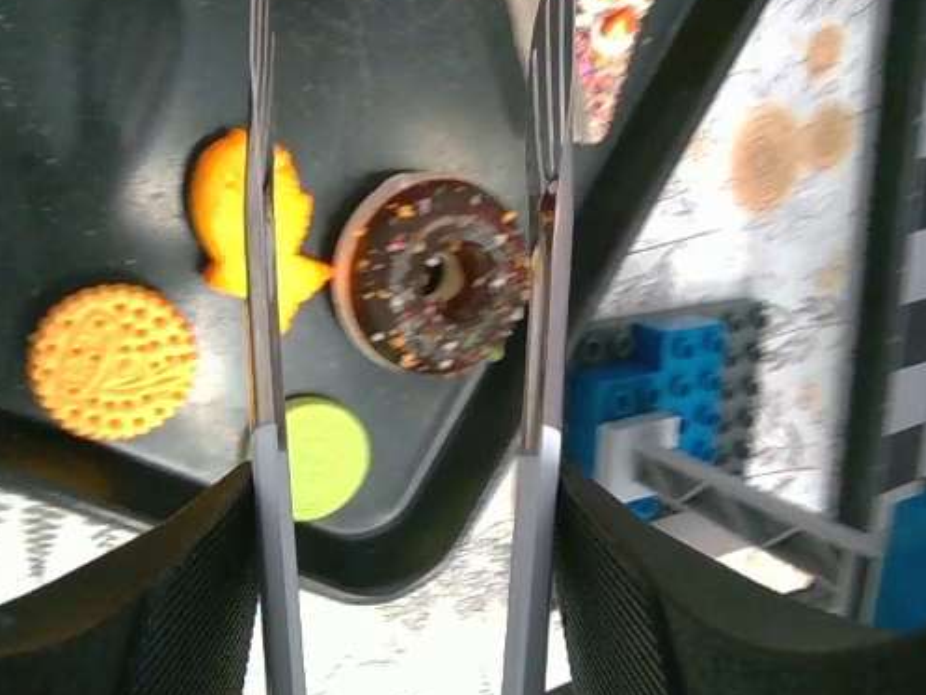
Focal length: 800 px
1. In the camera's view, which way, right or left, should the orange cookie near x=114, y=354 be pushed to move it toward the gripper?
Right.
2. With pixel rows counted downward from the top edge, which has the smaller row number, the orange cookie or the orange fish-shaped sweet?
The orange fish-shaped sweet.
